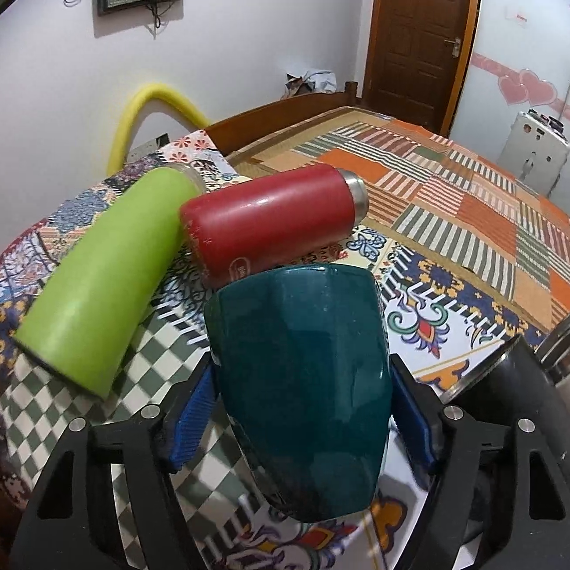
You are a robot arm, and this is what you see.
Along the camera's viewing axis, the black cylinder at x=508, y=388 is 7.6 cm out.
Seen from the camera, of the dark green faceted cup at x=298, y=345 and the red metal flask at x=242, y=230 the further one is the red metal flask.
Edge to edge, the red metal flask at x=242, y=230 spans 5.6 cm.
